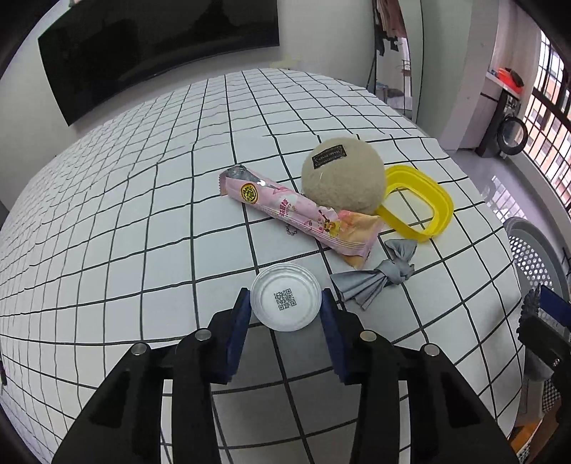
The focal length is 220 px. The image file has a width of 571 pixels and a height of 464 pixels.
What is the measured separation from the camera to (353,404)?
3.79 inches

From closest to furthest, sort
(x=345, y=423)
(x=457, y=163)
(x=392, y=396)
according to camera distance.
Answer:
(x=392, y=396), (x=345, y=423), (x=457, y=163)

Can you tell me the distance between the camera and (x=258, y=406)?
0.325ft

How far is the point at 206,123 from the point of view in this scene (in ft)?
0.897

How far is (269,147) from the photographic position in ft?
0.730

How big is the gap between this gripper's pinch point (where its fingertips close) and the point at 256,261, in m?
0.035

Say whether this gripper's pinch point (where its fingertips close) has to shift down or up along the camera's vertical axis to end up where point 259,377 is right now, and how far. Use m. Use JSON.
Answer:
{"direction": "down", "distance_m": 0.046}

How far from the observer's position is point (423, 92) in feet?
3.645

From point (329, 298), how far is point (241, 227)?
0.091m

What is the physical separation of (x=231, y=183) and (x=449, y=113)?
5.520 ft

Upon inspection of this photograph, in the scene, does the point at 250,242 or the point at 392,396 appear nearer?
the point at 392,396

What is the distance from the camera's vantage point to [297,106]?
0.287m

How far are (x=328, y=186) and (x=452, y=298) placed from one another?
0.125 metres

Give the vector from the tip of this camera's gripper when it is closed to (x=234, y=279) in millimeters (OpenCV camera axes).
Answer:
(-35, -7, 14)

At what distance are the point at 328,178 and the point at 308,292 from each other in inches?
2.84

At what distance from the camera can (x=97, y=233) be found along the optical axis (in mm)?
175

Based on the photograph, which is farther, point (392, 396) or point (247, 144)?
point (247, 144)

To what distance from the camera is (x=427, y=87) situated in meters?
1.049

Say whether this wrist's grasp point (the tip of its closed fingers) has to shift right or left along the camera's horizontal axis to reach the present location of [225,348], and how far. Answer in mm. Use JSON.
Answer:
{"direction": "left", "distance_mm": 22}

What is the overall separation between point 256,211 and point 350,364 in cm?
13.8

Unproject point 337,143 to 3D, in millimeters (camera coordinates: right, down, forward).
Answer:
(38, -71, 148)

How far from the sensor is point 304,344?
0.120 metres

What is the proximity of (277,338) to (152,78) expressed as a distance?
1.429 meters

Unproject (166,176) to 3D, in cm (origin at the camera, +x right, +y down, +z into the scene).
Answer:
(-13.3, -7.0, 21.0)

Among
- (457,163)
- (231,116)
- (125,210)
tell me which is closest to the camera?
(125,210)

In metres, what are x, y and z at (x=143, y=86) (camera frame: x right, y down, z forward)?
(-0.835, -0.894, 0.837)

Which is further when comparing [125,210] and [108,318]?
[125,210]
